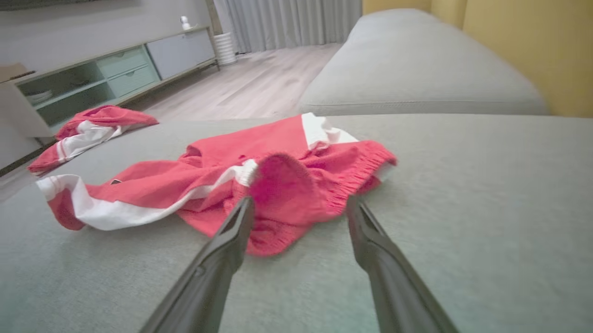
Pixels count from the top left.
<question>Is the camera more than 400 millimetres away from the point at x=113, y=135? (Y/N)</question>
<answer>Y</answer>
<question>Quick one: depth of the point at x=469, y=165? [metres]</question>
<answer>0.228 metres</answer>
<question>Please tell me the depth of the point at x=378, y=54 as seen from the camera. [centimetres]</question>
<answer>70.2 centimetres</answer>
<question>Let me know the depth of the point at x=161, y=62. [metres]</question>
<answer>2.096 metres</answer>
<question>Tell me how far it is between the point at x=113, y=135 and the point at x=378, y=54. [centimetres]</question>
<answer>75.4 centimetres</answer>
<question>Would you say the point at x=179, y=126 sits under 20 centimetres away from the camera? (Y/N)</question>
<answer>N</answer>
